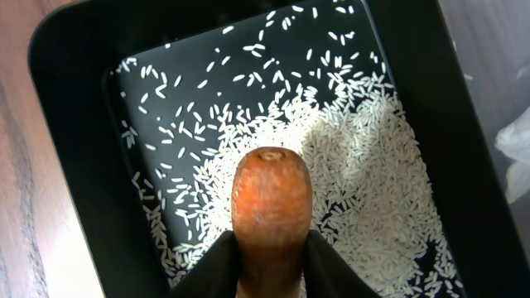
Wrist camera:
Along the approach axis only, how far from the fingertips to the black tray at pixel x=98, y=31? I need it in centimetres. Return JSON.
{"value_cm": 7.9}
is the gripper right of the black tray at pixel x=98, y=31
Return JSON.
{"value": true}
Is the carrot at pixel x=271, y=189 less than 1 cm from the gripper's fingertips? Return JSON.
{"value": false}
